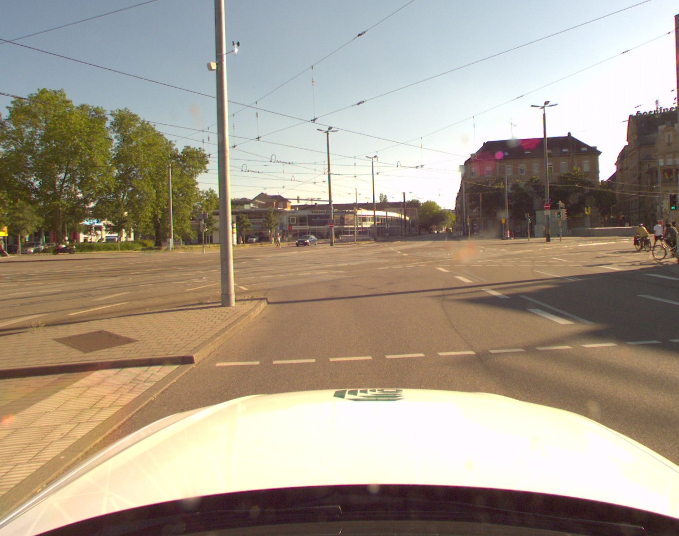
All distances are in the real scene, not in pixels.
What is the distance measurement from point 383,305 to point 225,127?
4.93m

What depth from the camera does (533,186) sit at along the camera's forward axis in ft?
238

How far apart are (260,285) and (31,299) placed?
6023 mm

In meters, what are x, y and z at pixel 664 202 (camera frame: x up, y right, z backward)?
(3.90, 19.73, -24.14)

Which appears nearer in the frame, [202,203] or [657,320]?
[657,320]

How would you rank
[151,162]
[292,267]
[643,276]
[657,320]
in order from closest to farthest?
[657,320], [643,276], [292,267], [151,162]

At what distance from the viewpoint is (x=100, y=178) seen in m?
52.9

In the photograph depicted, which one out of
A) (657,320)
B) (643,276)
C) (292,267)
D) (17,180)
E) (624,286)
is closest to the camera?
(657,320)

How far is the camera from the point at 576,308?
8476mm

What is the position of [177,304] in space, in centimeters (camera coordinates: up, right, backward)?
(-78, -360, -980)

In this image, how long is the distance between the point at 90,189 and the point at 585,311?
66836 millimetres

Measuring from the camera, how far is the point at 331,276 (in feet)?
49.3

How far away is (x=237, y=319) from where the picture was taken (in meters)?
7.40

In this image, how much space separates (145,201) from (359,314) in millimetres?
57424

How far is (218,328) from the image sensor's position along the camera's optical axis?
22.0ft

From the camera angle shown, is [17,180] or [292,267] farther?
[17,180]

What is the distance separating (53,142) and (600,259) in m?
54.9

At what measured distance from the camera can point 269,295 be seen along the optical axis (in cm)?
1077

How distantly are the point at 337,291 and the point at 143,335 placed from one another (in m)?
5.79

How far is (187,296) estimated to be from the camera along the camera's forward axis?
11157 millimetres

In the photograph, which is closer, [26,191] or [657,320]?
[657,320]

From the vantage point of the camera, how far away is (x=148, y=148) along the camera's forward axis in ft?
213

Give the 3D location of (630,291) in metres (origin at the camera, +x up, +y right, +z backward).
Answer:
(-0.59, 7.45, -10.45)
